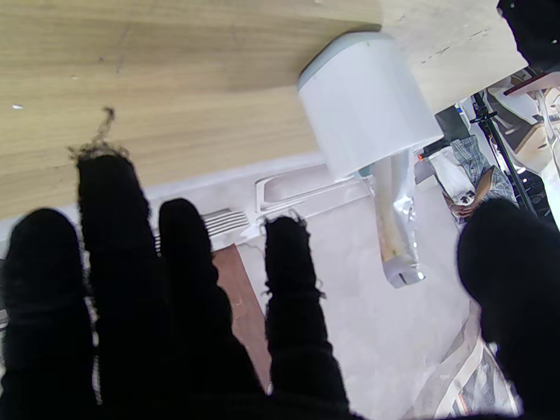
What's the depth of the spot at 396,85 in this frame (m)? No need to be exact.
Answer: Maybe 0.29 m.
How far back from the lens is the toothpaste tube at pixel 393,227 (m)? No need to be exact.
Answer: Approximately 0.27 m.
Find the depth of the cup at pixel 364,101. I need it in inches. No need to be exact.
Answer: Around 11 in.
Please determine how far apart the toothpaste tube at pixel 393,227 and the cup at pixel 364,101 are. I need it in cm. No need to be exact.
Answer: approx 11 cm
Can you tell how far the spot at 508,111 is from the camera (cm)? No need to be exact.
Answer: Close to 153 cm.
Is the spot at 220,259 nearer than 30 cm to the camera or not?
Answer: Nope
